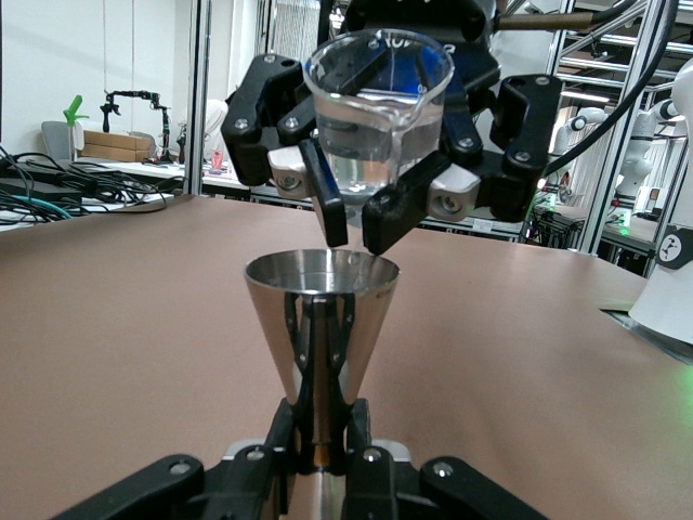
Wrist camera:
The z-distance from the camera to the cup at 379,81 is 0.164 meters.
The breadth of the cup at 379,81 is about 0.050 meters.
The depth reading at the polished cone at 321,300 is 0.108 meters.
